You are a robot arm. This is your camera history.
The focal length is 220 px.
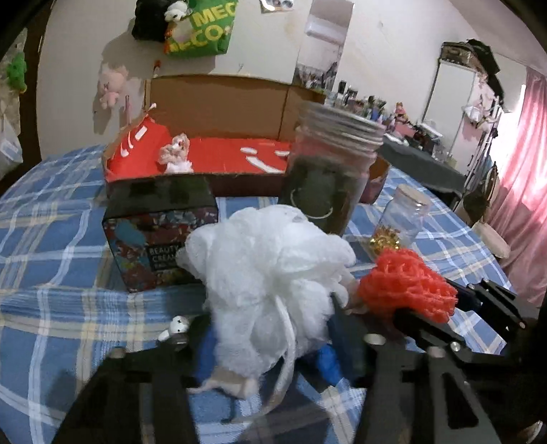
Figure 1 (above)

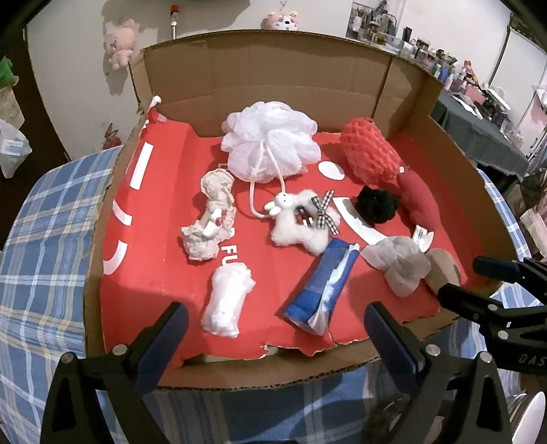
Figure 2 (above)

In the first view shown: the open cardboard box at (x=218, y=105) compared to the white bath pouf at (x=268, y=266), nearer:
the white bath pouf
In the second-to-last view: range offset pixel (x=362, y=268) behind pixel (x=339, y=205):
2.3 inches
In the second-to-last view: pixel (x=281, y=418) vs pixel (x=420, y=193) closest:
pixel (x=281, y=418)
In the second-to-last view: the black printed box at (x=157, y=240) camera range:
4.4 inches
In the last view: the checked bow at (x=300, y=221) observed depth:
7.2 inches
